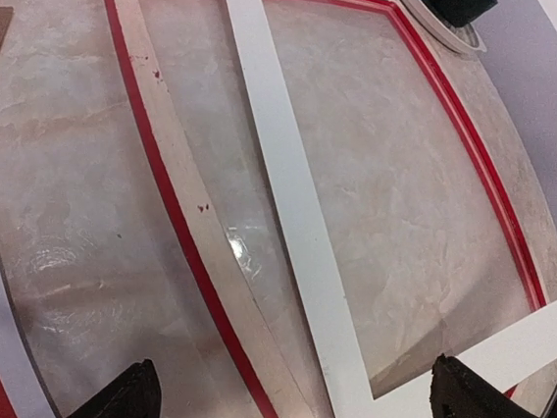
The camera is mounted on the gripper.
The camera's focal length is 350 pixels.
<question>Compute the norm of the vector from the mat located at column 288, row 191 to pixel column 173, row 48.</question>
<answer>117 millimeters.</answer>
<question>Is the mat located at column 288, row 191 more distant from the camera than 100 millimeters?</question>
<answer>Yes.</answer>
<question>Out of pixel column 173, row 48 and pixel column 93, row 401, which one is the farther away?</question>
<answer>Pixel column 173, row 48.</answer>
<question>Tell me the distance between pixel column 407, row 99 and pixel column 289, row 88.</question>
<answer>138 millimeters.</answer>
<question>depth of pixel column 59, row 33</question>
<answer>162 millimeters.</answer>
